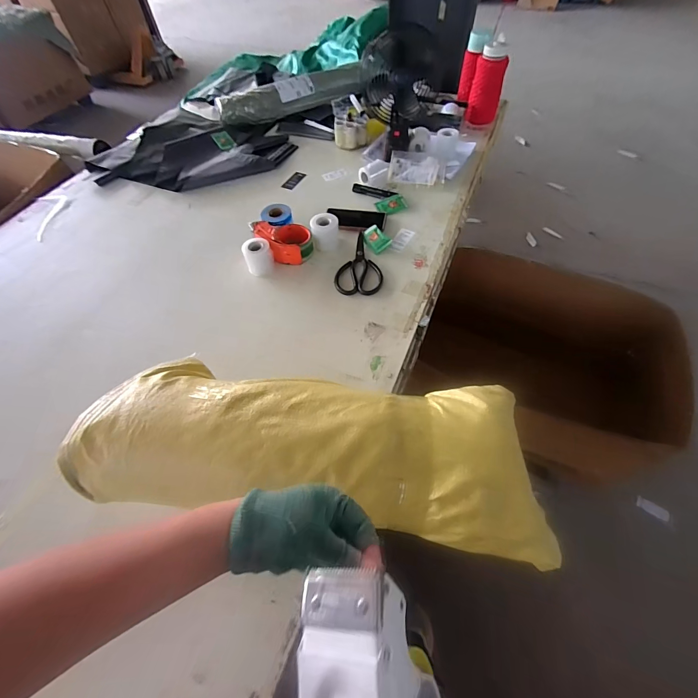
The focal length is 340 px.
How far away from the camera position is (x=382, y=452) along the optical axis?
0.411 m

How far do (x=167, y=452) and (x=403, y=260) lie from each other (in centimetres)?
64.1

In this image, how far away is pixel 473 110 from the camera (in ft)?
3.907

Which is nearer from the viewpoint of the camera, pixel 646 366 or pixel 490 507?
pixel 490 507

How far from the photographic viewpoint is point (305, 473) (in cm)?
40.9

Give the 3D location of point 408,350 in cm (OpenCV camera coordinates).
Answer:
(12.1, 0.2, 68.4)

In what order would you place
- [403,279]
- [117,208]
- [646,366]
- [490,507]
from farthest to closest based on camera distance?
[646,366], [117,208], [403,279], [490,507]

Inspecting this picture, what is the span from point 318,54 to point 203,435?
2.567 metres

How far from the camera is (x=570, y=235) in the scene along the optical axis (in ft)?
7.542

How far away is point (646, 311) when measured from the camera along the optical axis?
49.34 inches

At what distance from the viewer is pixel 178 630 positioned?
45.8 cm

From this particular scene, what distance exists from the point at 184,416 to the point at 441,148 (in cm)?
105.0

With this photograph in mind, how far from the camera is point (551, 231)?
238.2 centimetres

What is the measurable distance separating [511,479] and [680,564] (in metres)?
1.647

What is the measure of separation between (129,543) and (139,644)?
34.0cm

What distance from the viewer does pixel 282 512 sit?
26.4 centimetres

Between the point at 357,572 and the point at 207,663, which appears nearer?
the point at 357,572

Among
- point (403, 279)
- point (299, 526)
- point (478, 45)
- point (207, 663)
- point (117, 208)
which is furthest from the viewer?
point (478, 45)

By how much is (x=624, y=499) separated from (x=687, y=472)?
0.264 metres

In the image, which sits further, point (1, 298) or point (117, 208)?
point (117, 208)

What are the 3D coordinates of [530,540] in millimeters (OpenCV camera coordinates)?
(204, 215, 381)

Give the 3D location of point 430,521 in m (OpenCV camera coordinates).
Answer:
(0.097, 0.205, 0.402)

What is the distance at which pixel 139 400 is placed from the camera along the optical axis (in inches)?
18.17
